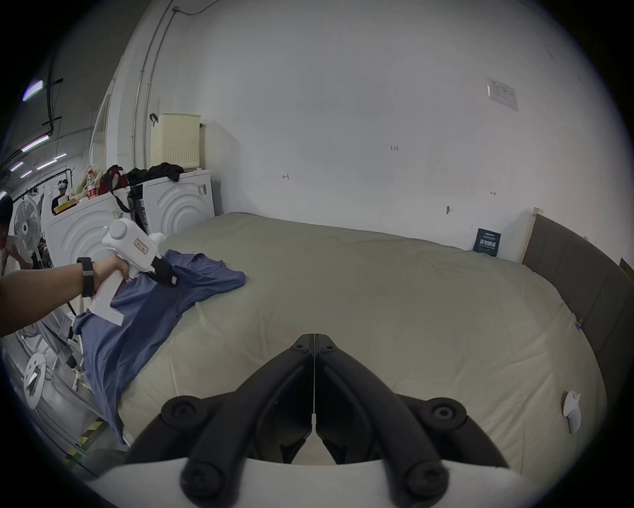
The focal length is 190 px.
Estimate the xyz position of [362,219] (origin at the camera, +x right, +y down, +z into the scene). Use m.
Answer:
(0.258, -0.199, 1.048)

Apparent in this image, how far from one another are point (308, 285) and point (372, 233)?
577mm

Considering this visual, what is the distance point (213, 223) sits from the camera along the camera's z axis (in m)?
1.028

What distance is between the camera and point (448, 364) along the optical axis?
0.268m

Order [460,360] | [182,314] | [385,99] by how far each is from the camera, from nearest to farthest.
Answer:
1. [460,360]
2. [182,314]
3. [385,99]

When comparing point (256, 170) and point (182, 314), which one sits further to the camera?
point (256, 170)

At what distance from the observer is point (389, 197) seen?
94.3 cm

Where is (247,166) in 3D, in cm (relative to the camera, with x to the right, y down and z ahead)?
(-49.6, -62.1, 118.5)

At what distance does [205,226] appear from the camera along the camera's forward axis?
0.971 metres

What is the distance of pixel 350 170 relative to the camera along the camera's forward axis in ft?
3.158

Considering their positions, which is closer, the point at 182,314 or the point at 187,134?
the point at 182,314

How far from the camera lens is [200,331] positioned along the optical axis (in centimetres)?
33.3

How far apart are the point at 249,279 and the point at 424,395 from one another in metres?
0.512

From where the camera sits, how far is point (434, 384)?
0.239m

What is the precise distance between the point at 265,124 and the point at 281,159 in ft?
0.935

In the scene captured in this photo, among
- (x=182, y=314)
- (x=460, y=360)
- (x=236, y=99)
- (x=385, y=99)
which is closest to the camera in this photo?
(x=460, y=360)

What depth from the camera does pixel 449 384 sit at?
0.230 m

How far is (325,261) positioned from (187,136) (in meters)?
1.438

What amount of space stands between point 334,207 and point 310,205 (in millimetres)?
151

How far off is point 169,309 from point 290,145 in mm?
1061

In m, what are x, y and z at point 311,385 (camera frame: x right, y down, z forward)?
(-0.003, 0.069, 0.083)

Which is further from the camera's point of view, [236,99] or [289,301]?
[236,99]

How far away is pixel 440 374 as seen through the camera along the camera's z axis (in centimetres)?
25.3
